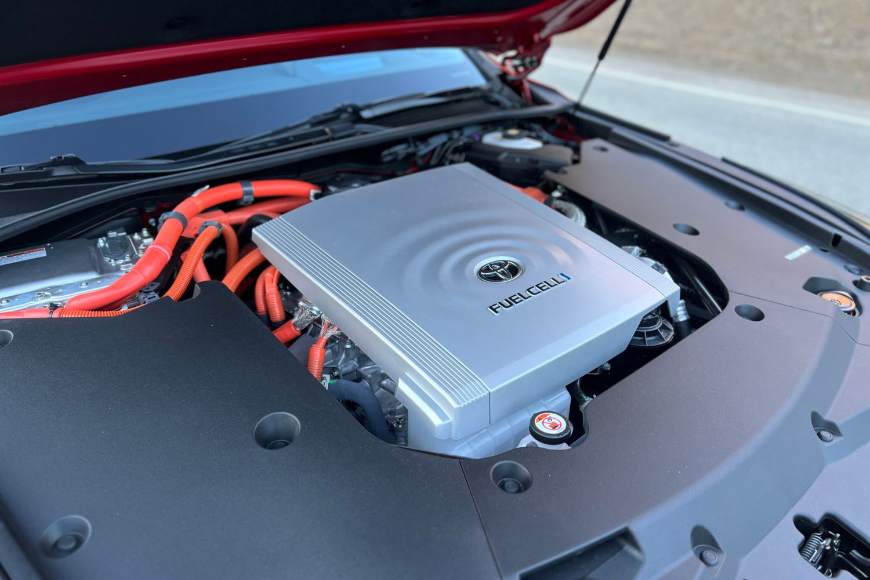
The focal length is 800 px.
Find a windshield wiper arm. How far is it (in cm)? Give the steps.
Position in the image: (351, 118)
Edges: (184, 158), (506, 97)
Span in pixels = √((506 - 184)² + (158 - 97)²) = 328 px
Real span ≈ 62.0 cm
Distance from the camera = focal length · real span / span in pixels = 800 · 62.0 / 328 = 151.2 cm
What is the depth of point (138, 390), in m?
0.970
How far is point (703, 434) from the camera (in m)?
0.968
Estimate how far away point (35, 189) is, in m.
1.195
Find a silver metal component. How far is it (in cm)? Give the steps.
Position in the image: (455, 310)
Edges: (253, 236), (629, 337)
Span in pixels = √((629 - 253)² + (337 - 236)²) = 389 px
Real span ≈ 51.4 cm
Distance from the camera = focal length · real span / span in pixels = 800 · 51.4 / 389 = 105.7 cm
